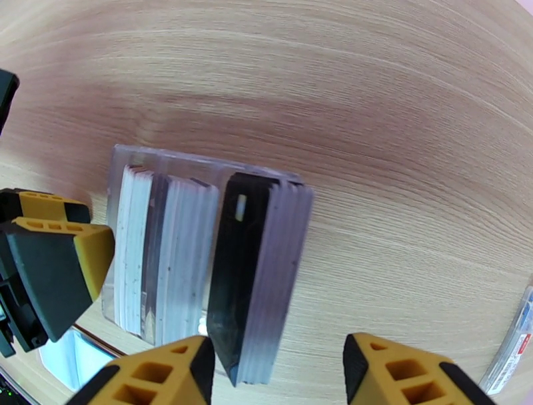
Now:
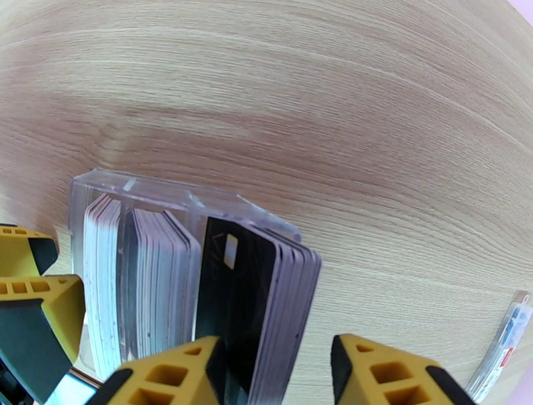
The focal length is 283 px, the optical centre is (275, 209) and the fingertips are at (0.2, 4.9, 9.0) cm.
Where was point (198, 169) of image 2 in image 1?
[229, 146]
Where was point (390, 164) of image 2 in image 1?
[398, 142]
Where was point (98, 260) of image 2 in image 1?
[131, 207]
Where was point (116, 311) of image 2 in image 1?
[143, 255]
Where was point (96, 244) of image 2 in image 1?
[132, 192]
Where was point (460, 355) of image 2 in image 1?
[477, 337]
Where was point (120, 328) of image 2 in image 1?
[144, 271]
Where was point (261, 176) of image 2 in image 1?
[284, 151]
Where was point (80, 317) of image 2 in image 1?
[108, 259]
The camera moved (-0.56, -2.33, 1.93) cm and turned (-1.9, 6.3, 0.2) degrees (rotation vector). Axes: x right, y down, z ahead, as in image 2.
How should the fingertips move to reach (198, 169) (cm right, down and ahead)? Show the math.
In image 1: (229, 146)
Lens distortion: small
Corrected for the turn = (229, 146) rotated by (1.9, -6.3, -0.2) degrees = (196, 135)
Parallax in y = 135 - 169 = -34 px
Pixels from centre = 135 - 209 = -74 px
Depth = (focal length * move down - pixels from centre * move ahead) / parallax = (283 * (-2.33) - (-74) * 1.93) / (-34) = (-659.39 - (-142.82)) / (-34) = -516.57 / (-34) = 15.2 cm
Right of the camera ~ -4.3 cm
Down from the camera ~ -2.2 cm
From the fingertips = (right, down, depth) - fingertips = (-4.3, -2.2, 15.2) - (0.2, 4.9, 9.0) = (-4.5, -7.1, 6.2) cm
Between the fingers? no
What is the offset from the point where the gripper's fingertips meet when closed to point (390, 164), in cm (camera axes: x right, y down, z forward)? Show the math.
In image 1: (398, 142)
Lens distortion: too large to triangulate
Depth ~ 15.4 cm
Right of the camera ~ 6.8 cm
Down from the camera ~ -2.6 cm
From the fingertips = (right, down, depth) - fingertips = (6.8, -2.6, 15.4) - (0.2, 4.9, 9.0) = (6.6, -7.5, 6.4) cm
Between the fingers? no
